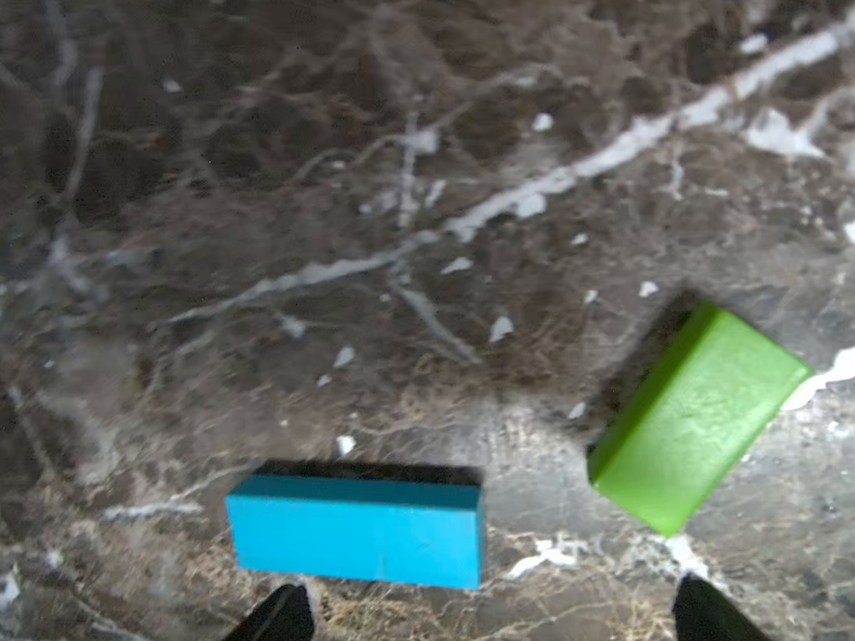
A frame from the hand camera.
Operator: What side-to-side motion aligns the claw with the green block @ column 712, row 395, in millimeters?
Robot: Centering the tool tip on the green block @ column 712, row 395 calls for a sideways translation of 61 mm to the right.
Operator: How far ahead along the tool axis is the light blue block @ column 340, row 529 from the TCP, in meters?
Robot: To be level with the light blue block @ column 340, row 529, the gripper must still advance 0.043 m.
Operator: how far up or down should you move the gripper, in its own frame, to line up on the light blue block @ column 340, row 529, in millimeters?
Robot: The gripper's vertical error to the light blue block @ column 340, row 529, expressed in its own frame, is 26 mm down.
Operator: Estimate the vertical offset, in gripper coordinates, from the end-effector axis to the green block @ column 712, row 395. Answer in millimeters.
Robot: The TCP, moving up or down in the gripper's own frame to center on the green block @ column 712, row 395, needs to go 27 mm up.
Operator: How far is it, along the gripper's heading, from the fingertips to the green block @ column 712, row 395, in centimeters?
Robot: Counting only the direction the gripper points, the green block @ column 712, row 395 is ahead of the jaw tips by 3.6 cm.
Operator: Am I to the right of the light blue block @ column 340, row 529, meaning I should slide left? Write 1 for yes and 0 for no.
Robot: 1
